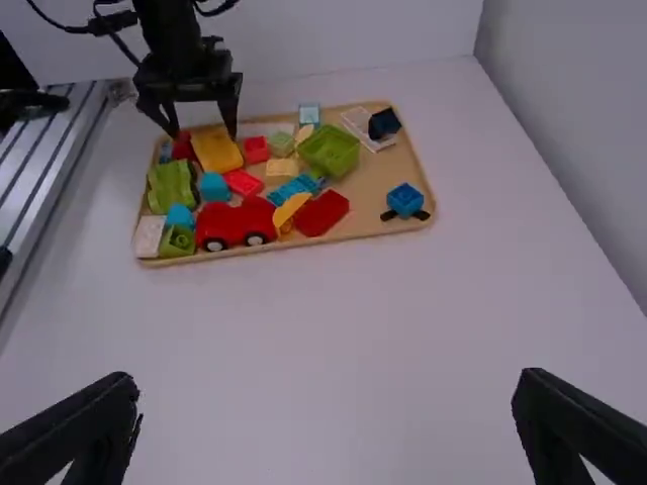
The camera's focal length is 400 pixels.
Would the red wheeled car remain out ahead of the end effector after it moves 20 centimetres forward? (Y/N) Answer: Y.
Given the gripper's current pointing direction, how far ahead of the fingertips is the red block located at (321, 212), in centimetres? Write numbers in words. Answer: Thirty-eight centimetres.
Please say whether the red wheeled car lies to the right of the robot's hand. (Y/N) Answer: N.
